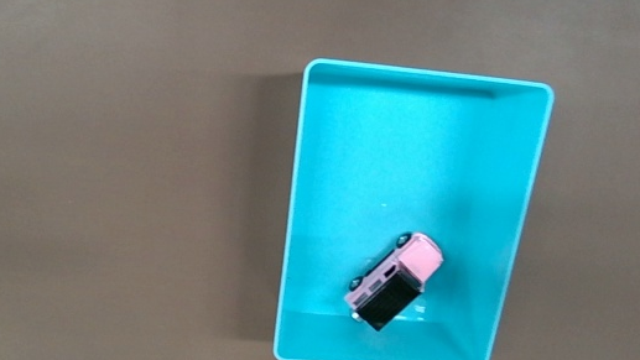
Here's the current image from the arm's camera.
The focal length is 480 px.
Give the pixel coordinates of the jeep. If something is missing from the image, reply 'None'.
(396, 278)
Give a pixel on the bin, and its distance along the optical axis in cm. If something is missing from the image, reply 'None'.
(409, 144), 55.6 cm
